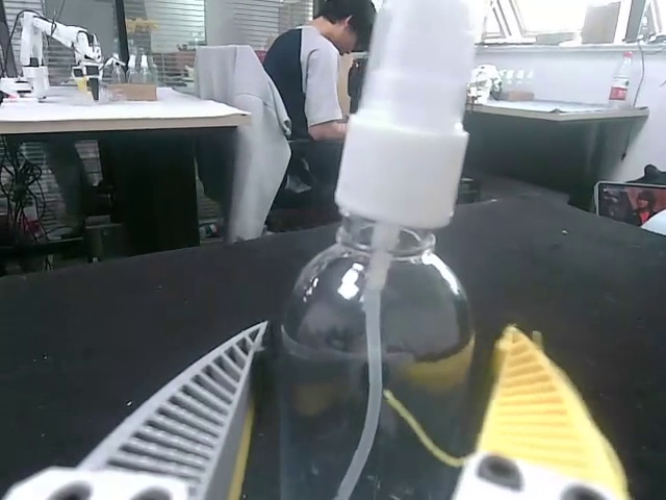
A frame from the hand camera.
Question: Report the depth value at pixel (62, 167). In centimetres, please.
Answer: 111.9 cm

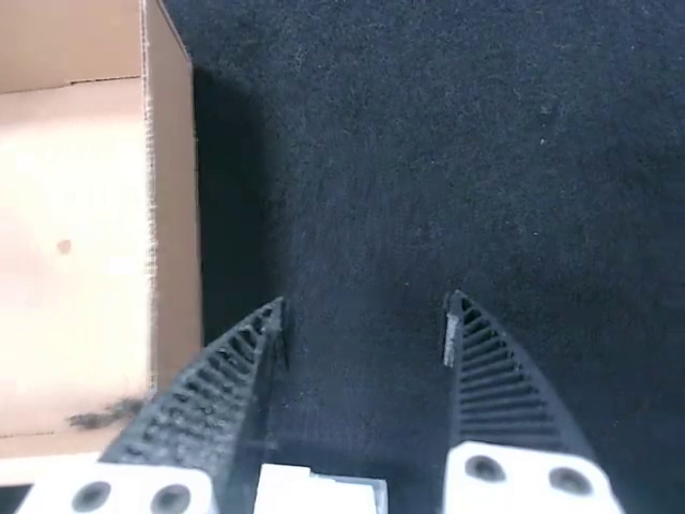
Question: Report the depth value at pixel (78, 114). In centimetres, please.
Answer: 20.4 cm

